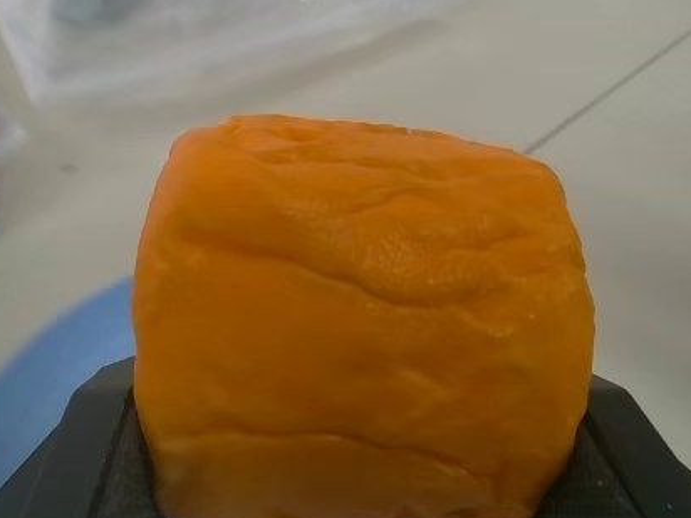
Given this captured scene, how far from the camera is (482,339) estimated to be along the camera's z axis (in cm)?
7.0

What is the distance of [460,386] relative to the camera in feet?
0.228

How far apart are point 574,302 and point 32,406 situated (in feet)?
0.580

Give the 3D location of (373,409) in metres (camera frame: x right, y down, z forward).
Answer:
(0.003, 0.016, 0.069)

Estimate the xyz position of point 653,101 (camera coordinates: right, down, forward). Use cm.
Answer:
(16.2, -8.3, 38.0)

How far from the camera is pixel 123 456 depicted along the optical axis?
0.066m

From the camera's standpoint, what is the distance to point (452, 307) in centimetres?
7.0

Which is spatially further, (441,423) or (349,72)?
(349,72)

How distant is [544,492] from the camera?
7.7cm

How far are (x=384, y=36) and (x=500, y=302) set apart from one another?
0.390 meters

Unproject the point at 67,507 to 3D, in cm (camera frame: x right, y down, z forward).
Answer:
(-2.6, 2.3, 5.8)

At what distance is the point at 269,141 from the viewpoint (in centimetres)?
8.0

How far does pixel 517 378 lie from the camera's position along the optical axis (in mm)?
70

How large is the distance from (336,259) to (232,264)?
11 mm

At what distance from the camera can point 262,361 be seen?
2.68 inches

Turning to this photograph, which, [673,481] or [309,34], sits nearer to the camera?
[673,481]

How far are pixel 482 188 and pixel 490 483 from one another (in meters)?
0.034

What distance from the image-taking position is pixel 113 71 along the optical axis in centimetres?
34.3

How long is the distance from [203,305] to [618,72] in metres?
0.389

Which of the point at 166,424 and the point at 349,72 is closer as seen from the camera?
the point at 166,424
